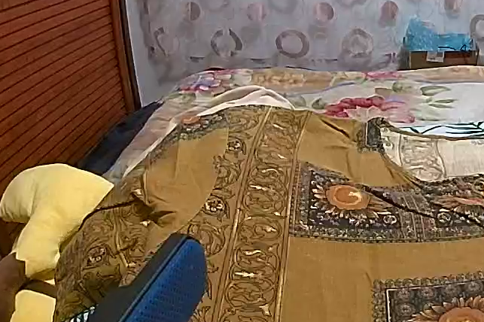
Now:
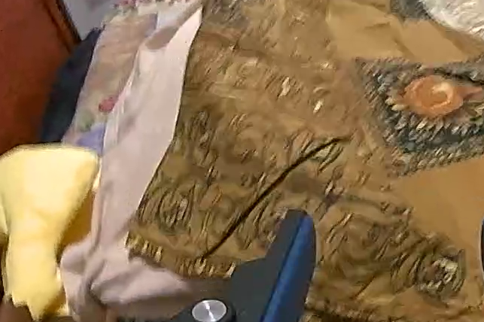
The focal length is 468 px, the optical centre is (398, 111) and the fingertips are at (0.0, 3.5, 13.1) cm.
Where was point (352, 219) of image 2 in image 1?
[247, 253]
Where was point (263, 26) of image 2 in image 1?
[247, 125]
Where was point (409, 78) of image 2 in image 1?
[337, 183]
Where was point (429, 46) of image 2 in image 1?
[371, 171]
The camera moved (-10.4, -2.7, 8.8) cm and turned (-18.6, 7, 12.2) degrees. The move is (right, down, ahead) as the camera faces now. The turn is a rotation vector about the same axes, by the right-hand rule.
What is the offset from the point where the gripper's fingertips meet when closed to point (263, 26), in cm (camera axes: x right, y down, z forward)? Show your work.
In image 1: (247, 125)
Lens distortion: small
With the camera's turn undone = (247, 125) rotated by (18.6, -7, -12.2) degrees = (165, 9)
Shift in x = 165 − 263 = -98 px
Pixels from centre = 165 − 398 = -233 px
Depth = (focal length × move right − pixels from centre × move ahead) ÷ shift = (468 × (-10.4) − (-233) × 8.8) ÷ (-98) = (-4867.2 − (-2050.4)) ÷ (-98) = -2816.8 ÷ (-98) = 28.7 cm
Right of the camera ≈ -8.6 cm
Down from the camera ≈ -5.5 cm
From the fingertips = (right, down, depth) − fingertips = (-8.6, -5.5, 28.7) − (0.0, 3.5, 13.1) = (-8.6, -9.0, 15.6) cm
If I closed now, would that point be between the fingertips? no
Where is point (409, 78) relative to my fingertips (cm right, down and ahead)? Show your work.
In image 1: (337, 183)
Lens distortion: small
With the camera's turn undone = (337, 183) rotated by (18.6, -7, -12.2) degrees = (278, 48)
Shift in x = 278 − 409 = -131 px
Pixels from centre = 278 − 398 = -120 px
Depth = (focal length × move right − pixels from centre × move ahead) ÷ shift = (468 × (-10.4) − (-120) × 8.8) ÷ (-131) = (-4867.2 − (-1056)) ÷ (-131) = -3811.2 ÷ (-131) = 29.1 cm
Right of the camera = (x − centre x) × depth ÷ focal length = (409 − 398) × 29.1 ÷ 468 = 0.7 cm
Down from the camera = (y − centre y) × depth ÷ focal length = (78 − 111) × 29.1 ÷ 468 = -2.1 cm
From the fingertips = (right, down, depth) − fingertips = (0.7, -2.1, 29.1) − (0.0, 3.5, 13.1) = (0.7, -5.6, 16.0) cm
If I closed now, would that point be between the fingertips? no
